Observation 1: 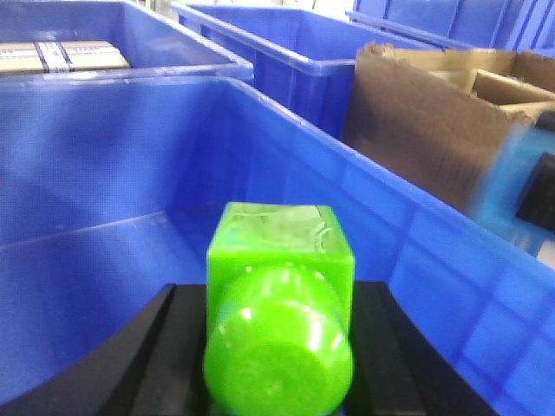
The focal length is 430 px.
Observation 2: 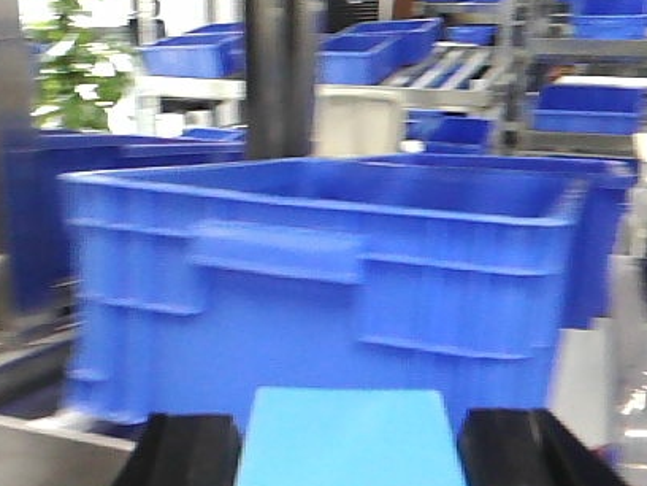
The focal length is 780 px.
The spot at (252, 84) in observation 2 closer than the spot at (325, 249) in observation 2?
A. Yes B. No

B

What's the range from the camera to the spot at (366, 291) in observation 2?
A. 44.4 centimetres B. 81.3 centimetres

A

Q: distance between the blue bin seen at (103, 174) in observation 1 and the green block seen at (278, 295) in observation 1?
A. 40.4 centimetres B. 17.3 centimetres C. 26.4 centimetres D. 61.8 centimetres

A

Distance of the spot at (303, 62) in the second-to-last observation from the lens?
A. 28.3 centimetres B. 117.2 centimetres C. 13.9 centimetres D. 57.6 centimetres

D

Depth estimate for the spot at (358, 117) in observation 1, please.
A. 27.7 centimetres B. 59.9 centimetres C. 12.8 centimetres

B

